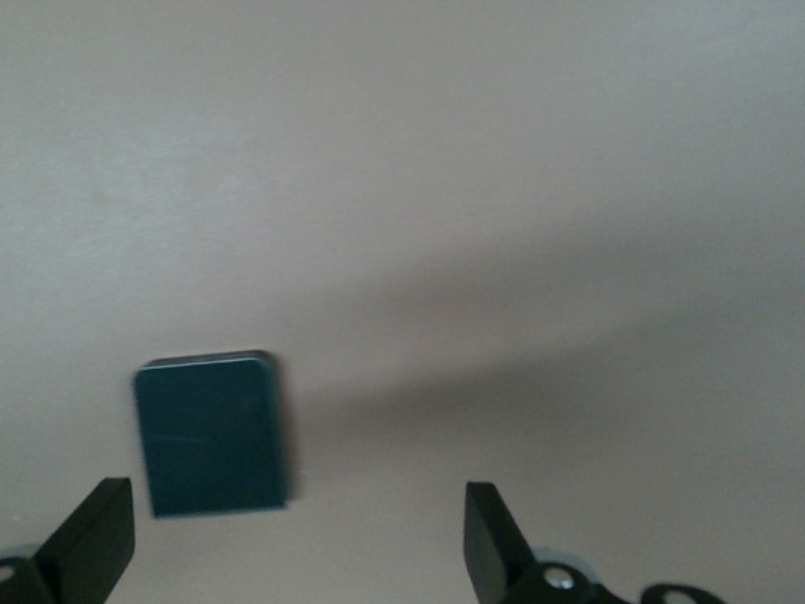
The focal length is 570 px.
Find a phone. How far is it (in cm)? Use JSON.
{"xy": [211, 435], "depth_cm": 29.2}
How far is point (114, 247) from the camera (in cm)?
29.6
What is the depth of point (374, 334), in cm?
29.7
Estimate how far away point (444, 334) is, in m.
0.296
